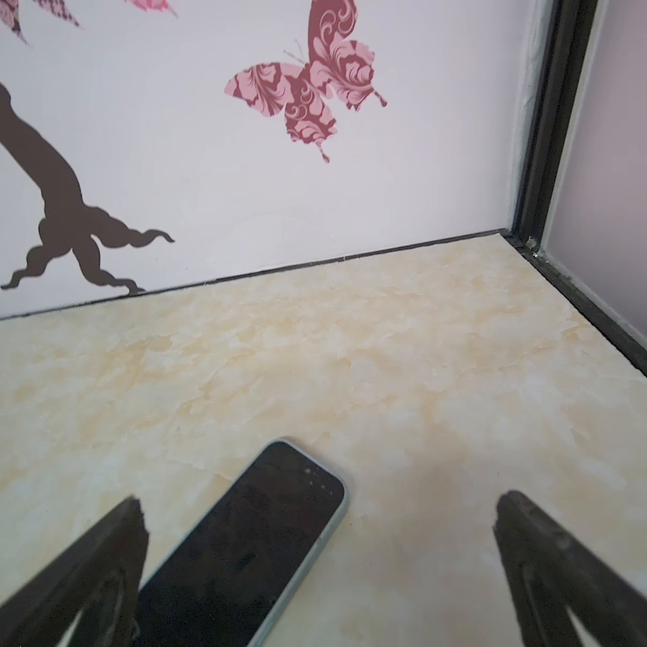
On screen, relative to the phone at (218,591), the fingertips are higher.
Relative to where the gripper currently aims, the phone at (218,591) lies 5.7 cm to the left and 14.3 cm down.
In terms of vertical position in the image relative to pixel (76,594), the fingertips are further up.
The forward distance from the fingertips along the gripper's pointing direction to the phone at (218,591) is 5.6 cm.
